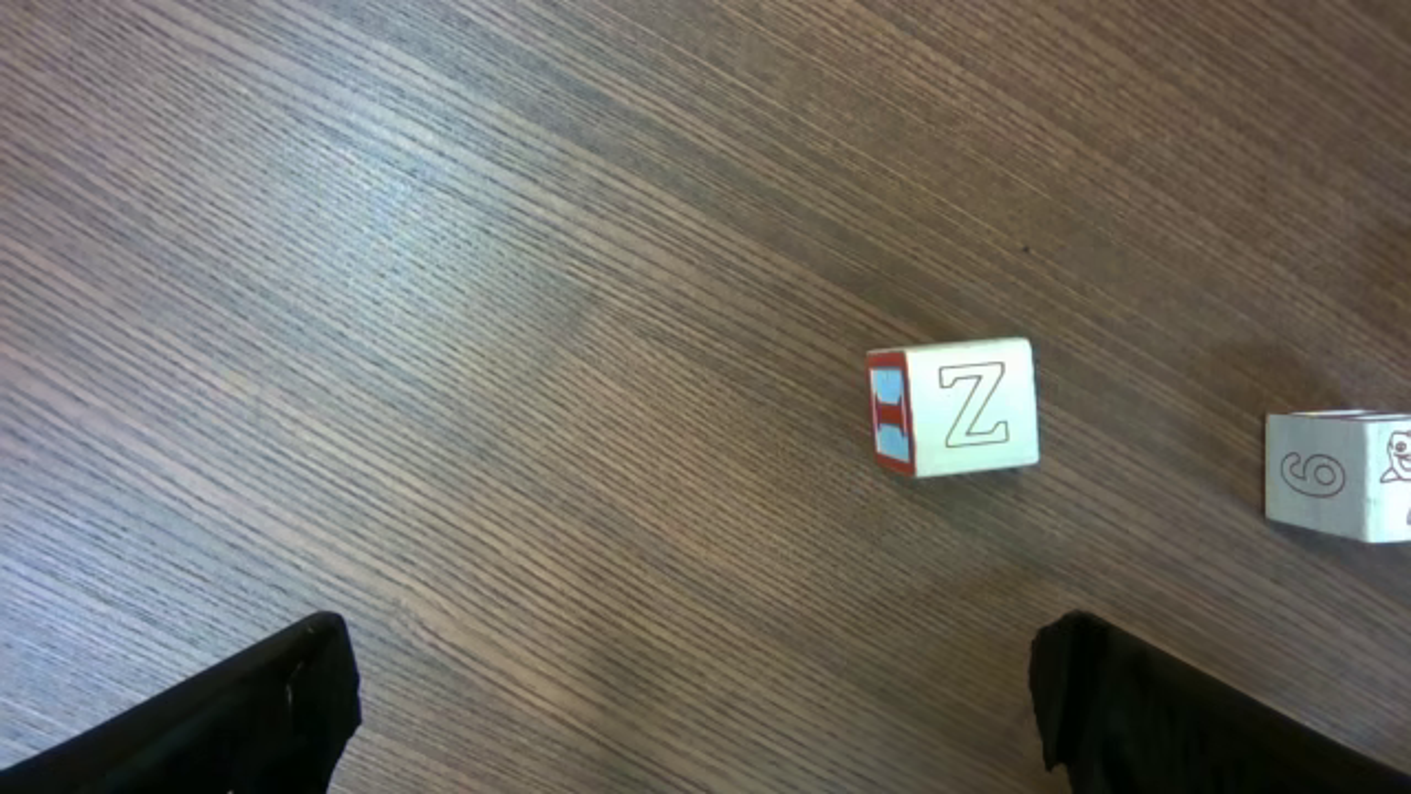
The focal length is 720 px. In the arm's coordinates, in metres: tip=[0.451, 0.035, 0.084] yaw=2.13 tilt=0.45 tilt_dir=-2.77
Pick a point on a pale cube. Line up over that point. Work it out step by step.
Pale cube: at (953, 389)
Going straight down, the gripper lands at: (673, 520)
Offset right in the picture ~ 0.062 m
Offset up in the picture ~ 0.035 m
Picture right, in the arm's axes = (cos(yaw), sin(yaw)) = (cos(2.13), sin(2.13)) = (-0.531, 0.848)
Picture up, in the arm's axes = (-sin(yaw), cos(yaw)) = (-0.848, -0.531)
Move = offset right * picture right + offset up * picture up = 0.062 * (-0.531, 0.848) + 0.035 * (-0.848, -0.531) = (-0.063, 0.034) m
Target = tip + move = (0.451, 0.035) + (-0.063, 0.034) = (0.388, 0.069) m
Distance to move = sqrt((-0.063)**2 + 0.034**2) = 0.072 m
Lined up already (within 0.02 m)? 0.072 >= 0.02, so no
